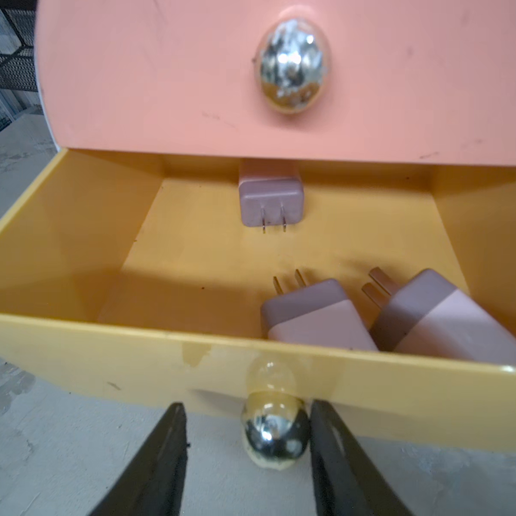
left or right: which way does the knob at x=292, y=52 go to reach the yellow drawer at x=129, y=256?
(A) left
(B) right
A
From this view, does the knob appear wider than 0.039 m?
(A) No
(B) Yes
A
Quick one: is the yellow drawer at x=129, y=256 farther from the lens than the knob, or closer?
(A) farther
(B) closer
A
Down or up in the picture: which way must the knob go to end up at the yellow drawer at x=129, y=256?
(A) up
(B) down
B
